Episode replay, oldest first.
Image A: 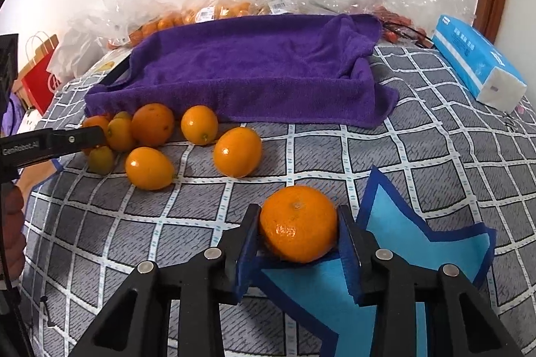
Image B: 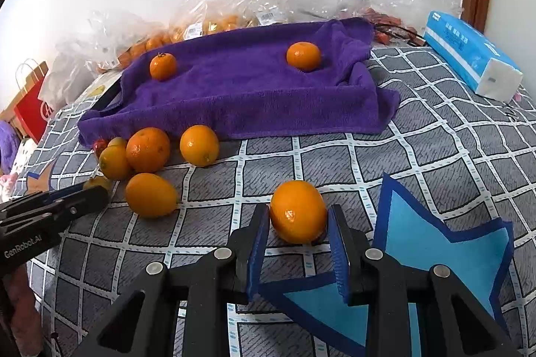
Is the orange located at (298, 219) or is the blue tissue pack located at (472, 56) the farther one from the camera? the blue tissue pack
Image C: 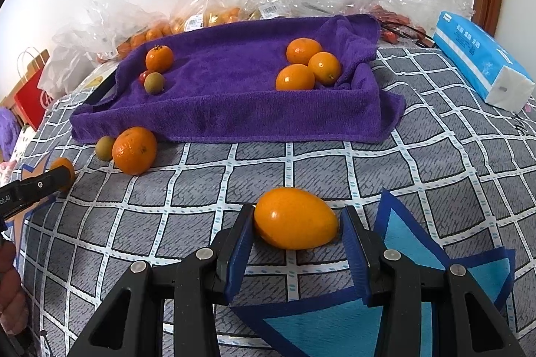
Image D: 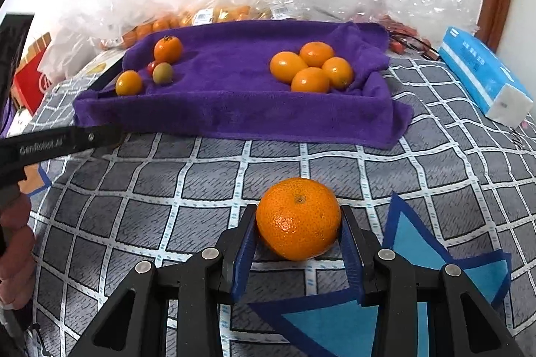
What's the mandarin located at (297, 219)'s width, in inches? approximately 1.6 in
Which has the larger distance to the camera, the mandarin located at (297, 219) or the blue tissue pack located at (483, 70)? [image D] the blue tissue pack
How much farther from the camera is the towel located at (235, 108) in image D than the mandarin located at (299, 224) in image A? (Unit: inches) 2.4 in
